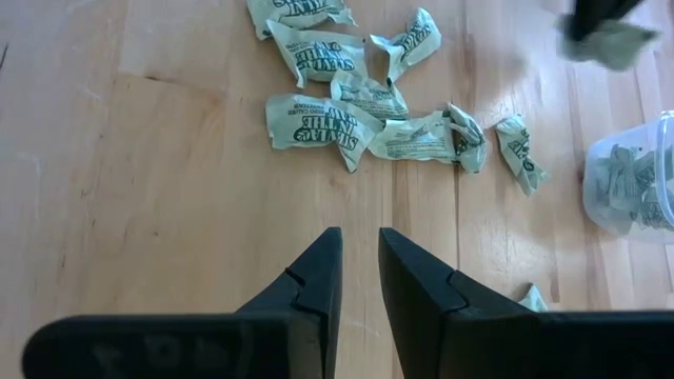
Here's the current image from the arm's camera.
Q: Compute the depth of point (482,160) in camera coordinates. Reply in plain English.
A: About 19.6 cm from the camera.
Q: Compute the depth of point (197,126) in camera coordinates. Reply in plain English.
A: About 14.7 cm from the camera.
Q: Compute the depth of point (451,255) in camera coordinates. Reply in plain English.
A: About 19.2 cm from the camera.
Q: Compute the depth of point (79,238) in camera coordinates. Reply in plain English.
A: About 12.3 cm from the camera.
